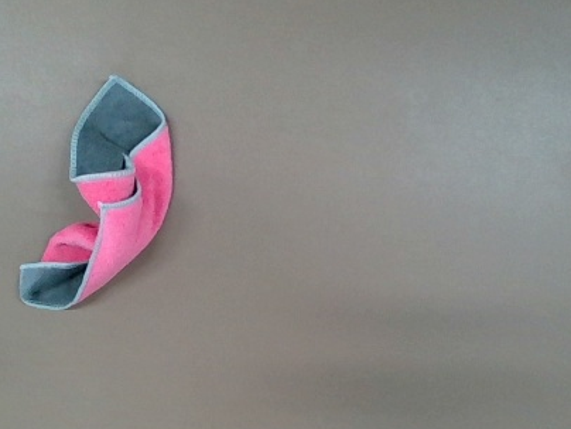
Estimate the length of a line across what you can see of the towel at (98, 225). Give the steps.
Physical size ≈ 22.5 cm
Opposite edges: (67, 307), (148, 99)
Size in the image = √((148 - 67)² + (307 - 99)²) = 223 px
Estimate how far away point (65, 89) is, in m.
0.537
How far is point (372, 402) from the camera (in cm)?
60.5
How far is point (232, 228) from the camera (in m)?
0.567
